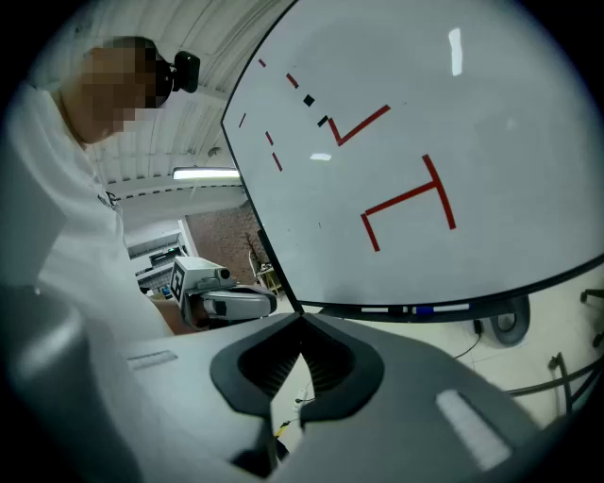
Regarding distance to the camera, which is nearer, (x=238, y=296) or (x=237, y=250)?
(x=238, y=296)

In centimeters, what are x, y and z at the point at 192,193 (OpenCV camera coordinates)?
(-185.0, -78.3, 199.2)

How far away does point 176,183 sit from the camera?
171.6 cm

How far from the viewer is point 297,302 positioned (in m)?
0.518

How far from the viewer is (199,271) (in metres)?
0.193

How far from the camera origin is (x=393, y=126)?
17.2 centimetres

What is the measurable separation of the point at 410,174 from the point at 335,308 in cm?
37.0

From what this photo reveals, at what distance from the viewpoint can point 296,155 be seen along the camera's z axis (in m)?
0.315

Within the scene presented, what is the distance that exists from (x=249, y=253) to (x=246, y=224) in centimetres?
66.2

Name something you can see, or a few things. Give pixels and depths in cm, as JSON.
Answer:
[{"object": "marker", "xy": [422, 309], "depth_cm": 22.3}]

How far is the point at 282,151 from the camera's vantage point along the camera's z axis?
33.9 centimetres

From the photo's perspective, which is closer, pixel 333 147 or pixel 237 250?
pixel 333 147

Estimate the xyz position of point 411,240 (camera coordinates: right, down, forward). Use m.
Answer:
(0.191, 0.000, 0.216)

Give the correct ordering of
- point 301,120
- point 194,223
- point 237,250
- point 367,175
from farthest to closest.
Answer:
point 194,223 > point 237,250 > point 301,120 > point 367,175

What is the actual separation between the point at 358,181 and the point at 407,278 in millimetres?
211

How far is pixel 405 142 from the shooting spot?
171 millimetres

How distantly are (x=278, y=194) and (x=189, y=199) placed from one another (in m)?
2.595

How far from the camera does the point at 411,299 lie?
0.783ft
